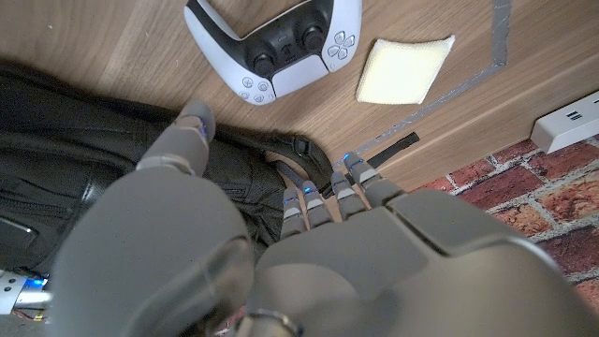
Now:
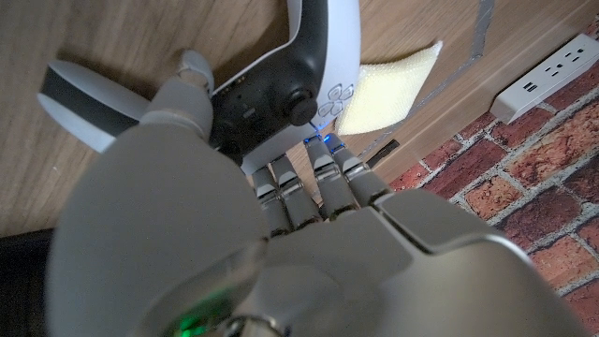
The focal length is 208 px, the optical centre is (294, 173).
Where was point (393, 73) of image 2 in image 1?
[405, 51]
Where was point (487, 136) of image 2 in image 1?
[524, 163]
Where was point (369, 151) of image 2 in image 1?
[388, 136]
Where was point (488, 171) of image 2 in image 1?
[517, 198]
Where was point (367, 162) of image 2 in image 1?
[386, 149]
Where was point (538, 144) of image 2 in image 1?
[580, 180]
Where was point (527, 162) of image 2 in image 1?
[564, 196]
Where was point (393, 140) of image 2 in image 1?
[413, 133]
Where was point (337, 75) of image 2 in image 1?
[346, 19]
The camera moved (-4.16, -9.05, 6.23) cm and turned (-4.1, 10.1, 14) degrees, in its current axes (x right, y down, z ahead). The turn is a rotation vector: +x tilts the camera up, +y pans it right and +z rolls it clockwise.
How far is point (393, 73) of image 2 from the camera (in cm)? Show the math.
Same point in image 1: (405, 51)
Lens distortion: small, but non-square pixels can throw off triangulation
Depth by eye ≈ 19.3 cm
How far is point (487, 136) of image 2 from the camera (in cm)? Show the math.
Same point in image 1: (524, 163)
Lens distortion: small
Corrected for the turn = (524, 163) rotated by (4.1, -10.1, -14) degrees = (449, 107)
Shift in x = 449 − 487 = -38 px
Pixels from centre = 449 − 294 = 155 px
Depth = (focal length × move right − pixels from centre × move ahead) / shift = (208 × (-4.16) − 155 × 6.23) / (-38) = (-865.28 − 965.65) / (-38) = -1830.93 / (-38) = 48.2 cm
